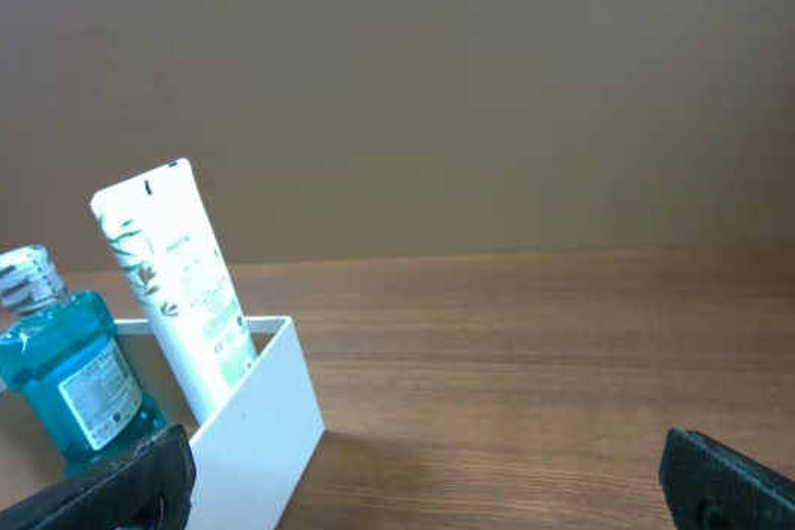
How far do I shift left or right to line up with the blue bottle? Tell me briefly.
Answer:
About 0.237 meters to the left.
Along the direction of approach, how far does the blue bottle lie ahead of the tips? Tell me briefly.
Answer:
Around 0.177 meters forward.
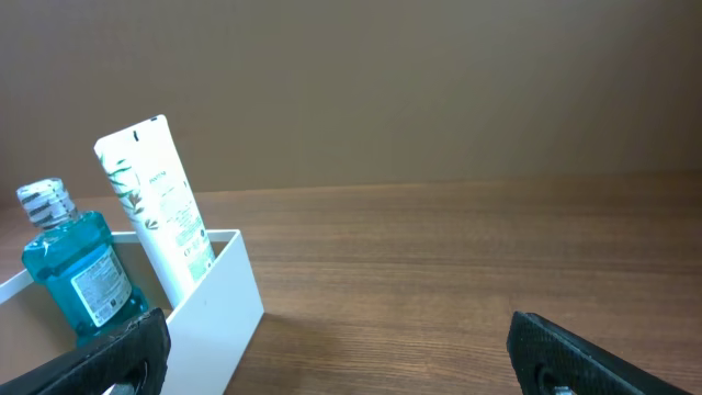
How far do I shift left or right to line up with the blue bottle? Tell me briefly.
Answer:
About 0.237 meters to the left.
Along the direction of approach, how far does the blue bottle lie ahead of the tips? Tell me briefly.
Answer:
Around 0.176 meters forward.
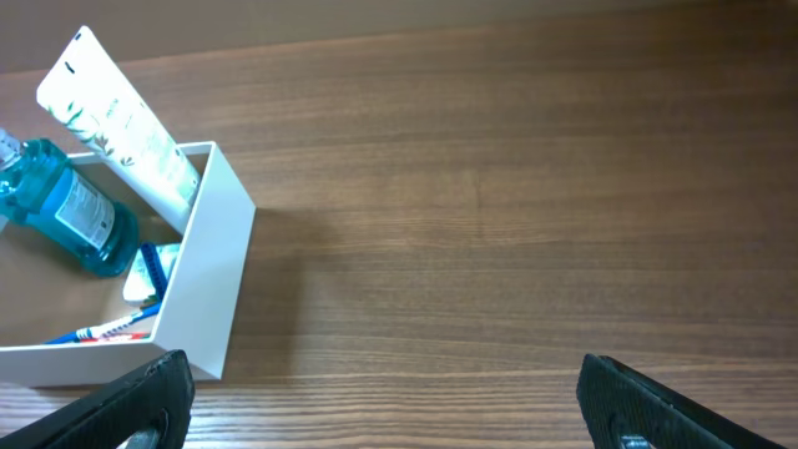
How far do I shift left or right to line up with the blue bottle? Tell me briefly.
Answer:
About 0.290 meters to the left.
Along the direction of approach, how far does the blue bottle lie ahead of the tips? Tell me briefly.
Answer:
Around 0.240 meters forward.
